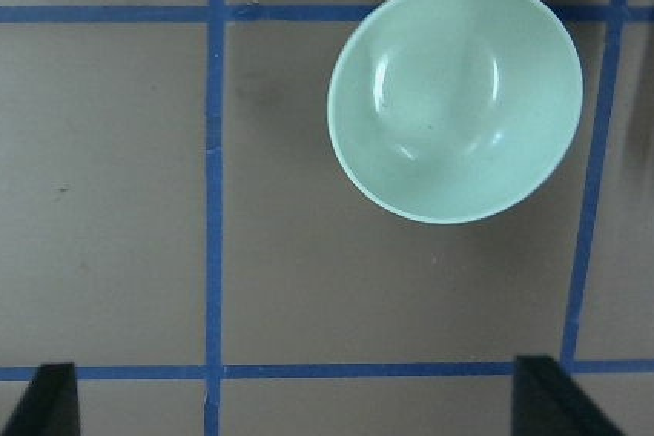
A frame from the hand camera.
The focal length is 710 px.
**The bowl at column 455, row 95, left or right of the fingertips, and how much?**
Right by 118 millimeters

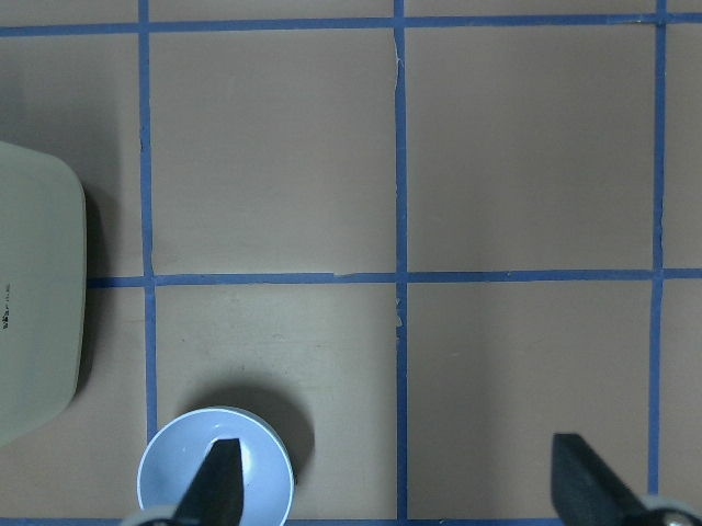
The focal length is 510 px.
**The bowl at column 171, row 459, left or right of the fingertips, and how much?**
Left by 181 millimeters

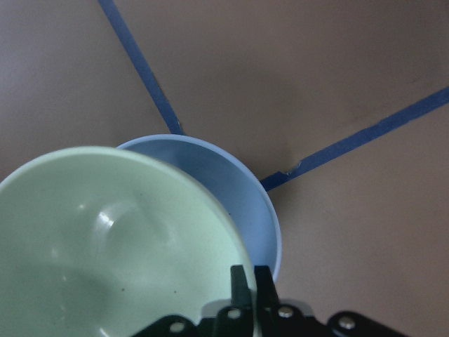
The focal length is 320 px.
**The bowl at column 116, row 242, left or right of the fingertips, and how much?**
Left by 74 millimeters

